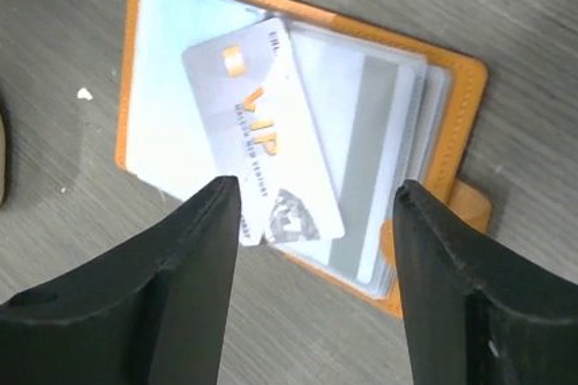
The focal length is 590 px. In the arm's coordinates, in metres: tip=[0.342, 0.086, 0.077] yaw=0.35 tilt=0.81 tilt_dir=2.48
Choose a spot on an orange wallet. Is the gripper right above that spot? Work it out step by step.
Orange wallet: at (472, 85)
Going straight down, the gripper lands at: (397, 141)
Gap right in the picture ≈ 0.023 m
Gap up in the picture ≈ 0.020 m
Picture right, in the arm's axes = (cos(yaw), sin(yaw)) = (cos(0.35), sin(0.35)) = (0.939, 0.343)
Picture up, in the arm's axes = (-sin(yaw), cos(yaw)) = (-0.343, 0.939)
Move = gap right × picture right + gap up × picture up = 0.023 × (0.939, 0.343) + 0.020 × (-0.343, 0.939) = (0.015, 0.027) m
New position = tip + move = (0.342, 0.086) + (0.015, 0.027) = (0.357, 0.113) m
Length of the move = √(0.015² + 0.027²) = 0.031 m
Lined up (within 0.02 m)? 0.031 ≥ 0.02, so no
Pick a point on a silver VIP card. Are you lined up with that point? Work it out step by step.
Silver VIP card: at (245, 85)
Going straight down, the gripper lands at: (397, 141)
Gap right in the picture ≈ -0.063 m
Gap up in the picture ≈ 0.014 m
Picture right, in the arm's axes = (cos(yaw), sin(yaw)) = (cos(0.35), sin(0.35)) = (0.939, 0.343)
Picture up, in the arm's axes = (-sin(yaw), cos(yaw)) = (-0.343, 0.939)
Move = gap right × picture right + gap up × picture up = -0.063 × (0.939, 0.343) + 0.014 × (-0.343, 0.939) = (-0.064, -0.008) m
New position = tip + move = (0.342, 0.086) + (-0.064, -0.008) = (0.278, 0.078) m
Length of the move = √((-0.064)² + (-0.008)²) = 0.064 m
Lined up (within 0.02 m)? 0.064 ≥ 0.02, so no
